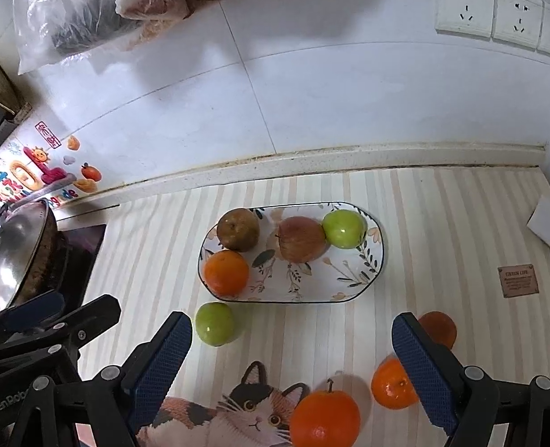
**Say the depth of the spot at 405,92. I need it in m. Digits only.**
0.346

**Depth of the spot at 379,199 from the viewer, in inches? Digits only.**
17.0

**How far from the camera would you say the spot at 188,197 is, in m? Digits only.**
0.558

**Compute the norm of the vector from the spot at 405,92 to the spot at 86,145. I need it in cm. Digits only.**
61.4

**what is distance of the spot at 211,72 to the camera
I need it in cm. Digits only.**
35.5

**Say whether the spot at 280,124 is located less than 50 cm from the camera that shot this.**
Yes

